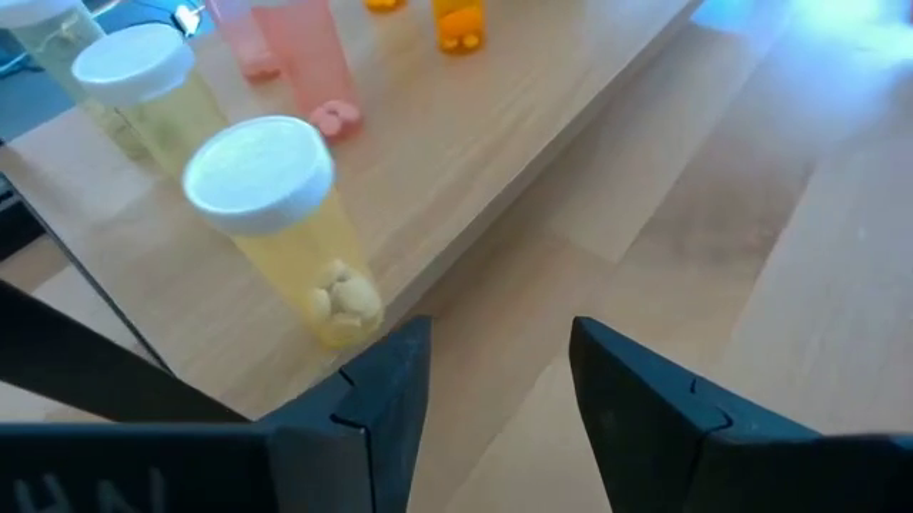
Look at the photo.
To bring the pink bottle seen at (311, 73) to the yellow bottle seen at (52, 26), is the motion to the right or to the left in the image? Answer in JSON. -> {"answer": "left"}
Will moving the gripper forward by 6 centimeters overshoot the pink bottle seen at (311, 73) at the fingertips? Answer in JSON. -> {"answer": false}
